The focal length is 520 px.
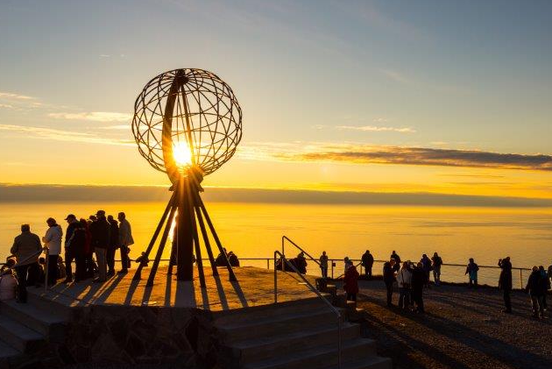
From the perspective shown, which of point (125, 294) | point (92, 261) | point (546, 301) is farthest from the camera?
point (546, 301)

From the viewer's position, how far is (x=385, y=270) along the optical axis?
1857 cm

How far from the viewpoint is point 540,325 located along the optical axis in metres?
15.9

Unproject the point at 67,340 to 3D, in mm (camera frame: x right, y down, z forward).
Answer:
(-4406, 3297, 10790)

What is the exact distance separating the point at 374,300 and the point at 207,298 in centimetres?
983

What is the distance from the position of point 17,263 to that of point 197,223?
495 centimetres

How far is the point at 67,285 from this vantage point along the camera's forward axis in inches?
543

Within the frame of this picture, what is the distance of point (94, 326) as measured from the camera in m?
10.9

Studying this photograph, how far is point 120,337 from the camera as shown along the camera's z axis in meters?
11.0

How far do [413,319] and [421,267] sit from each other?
3252 millimetres

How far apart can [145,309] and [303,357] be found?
3.43 m

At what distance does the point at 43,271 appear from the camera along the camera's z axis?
46.3 feet

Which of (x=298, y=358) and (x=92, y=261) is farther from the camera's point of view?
(x=92, y=261)

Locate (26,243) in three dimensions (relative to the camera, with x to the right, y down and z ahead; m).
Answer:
(-6.63, 1.59, 13.46)

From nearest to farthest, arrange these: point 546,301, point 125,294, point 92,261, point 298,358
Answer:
point 298,358
point 125,294
point 92,261
point 546,301

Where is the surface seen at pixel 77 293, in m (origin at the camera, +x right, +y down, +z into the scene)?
(-4.90, 2.70, 12.61)

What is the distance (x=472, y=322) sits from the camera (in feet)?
52.9

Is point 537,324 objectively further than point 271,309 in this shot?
Yes

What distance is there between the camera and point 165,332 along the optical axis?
10.9 m

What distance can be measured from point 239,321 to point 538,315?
1098cm

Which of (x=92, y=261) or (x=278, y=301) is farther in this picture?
(x=92, y=261)

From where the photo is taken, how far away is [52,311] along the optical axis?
11.8m

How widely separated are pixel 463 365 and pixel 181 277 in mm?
7392
